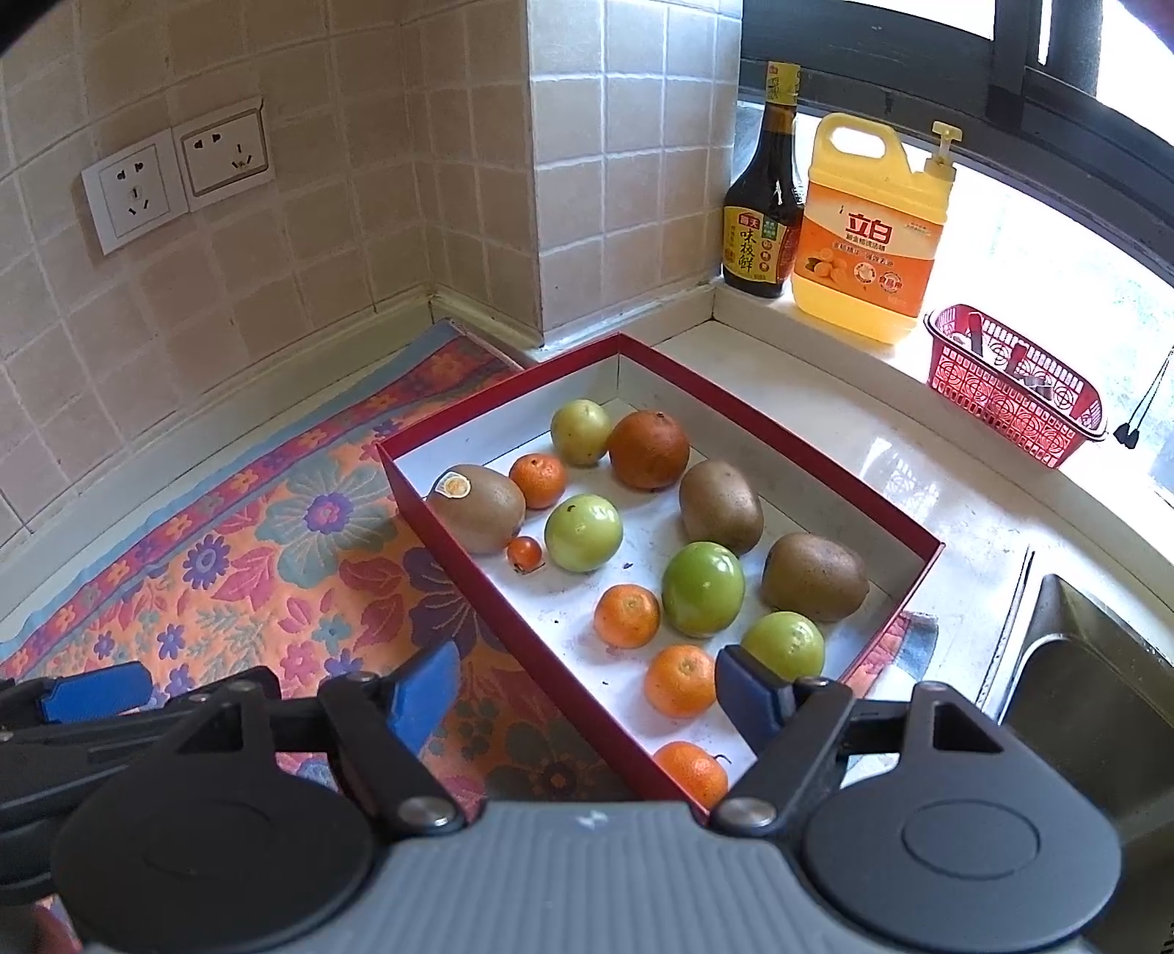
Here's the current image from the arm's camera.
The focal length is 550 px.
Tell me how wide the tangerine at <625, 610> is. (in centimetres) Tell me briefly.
Best guess: 3.8 cm.
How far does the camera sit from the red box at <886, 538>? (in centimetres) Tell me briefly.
I'd estimate 31.7 cm.
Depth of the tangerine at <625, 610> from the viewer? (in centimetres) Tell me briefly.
About 30.5 cm.
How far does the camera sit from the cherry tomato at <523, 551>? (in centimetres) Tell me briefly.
Its depth is about 34.8 cm.
